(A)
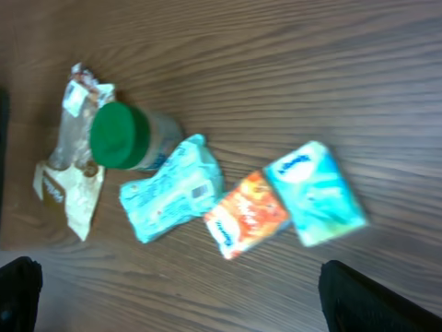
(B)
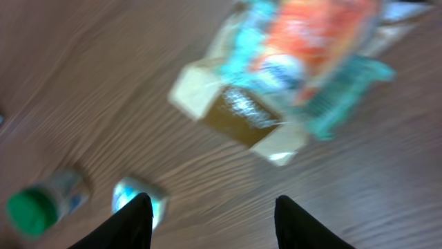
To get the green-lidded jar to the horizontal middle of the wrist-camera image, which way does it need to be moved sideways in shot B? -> right
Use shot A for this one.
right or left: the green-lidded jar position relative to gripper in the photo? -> left
